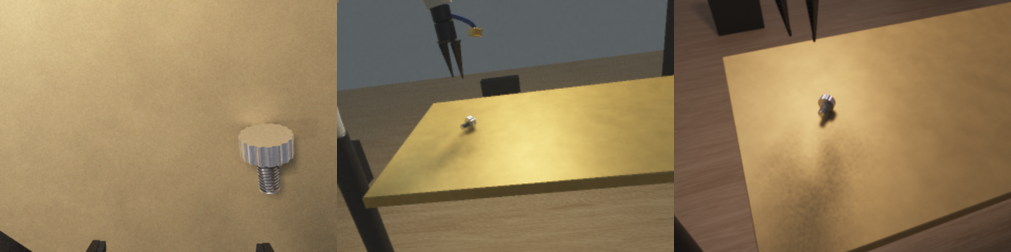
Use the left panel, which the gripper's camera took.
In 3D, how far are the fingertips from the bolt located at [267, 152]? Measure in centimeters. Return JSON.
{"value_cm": 13}
